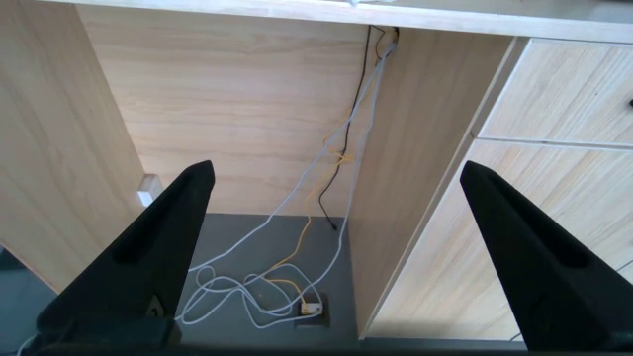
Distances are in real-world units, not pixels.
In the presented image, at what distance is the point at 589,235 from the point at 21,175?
1016 mm

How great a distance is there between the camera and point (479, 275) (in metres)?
0.656

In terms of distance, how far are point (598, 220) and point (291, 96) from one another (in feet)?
2.293

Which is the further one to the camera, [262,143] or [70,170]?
[262,143]

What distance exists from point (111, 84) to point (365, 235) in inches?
31.47

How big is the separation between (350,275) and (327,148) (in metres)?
0.430

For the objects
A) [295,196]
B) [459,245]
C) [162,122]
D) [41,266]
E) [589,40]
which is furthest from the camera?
[295,196]

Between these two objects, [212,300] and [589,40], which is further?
[212,300]

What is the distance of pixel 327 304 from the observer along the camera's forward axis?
1.061 m

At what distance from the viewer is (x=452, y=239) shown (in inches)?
22.32

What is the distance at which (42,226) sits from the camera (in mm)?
685

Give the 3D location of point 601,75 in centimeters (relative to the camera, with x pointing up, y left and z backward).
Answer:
(11.4, -29.1, -34.5)

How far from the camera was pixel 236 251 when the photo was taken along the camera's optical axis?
45.40 inches

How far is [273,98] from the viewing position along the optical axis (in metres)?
0.906

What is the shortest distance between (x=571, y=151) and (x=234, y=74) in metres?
0.729

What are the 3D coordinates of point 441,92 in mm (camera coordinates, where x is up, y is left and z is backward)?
(144, -190, -512)

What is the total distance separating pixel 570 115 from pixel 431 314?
1.889 feet

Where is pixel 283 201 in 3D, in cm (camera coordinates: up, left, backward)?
(-5.5, 12.2, -120.2)

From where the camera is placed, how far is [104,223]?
88.7 centimetres

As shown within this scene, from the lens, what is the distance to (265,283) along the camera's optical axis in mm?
1090

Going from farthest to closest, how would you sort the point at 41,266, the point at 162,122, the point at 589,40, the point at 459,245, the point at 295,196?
the point at 295,196, the point at 162,122, the point at 41,266, the point at 459,245, the point at 589,40

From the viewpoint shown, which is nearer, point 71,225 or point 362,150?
point 71,225

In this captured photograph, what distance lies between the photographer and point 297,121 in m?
0.959
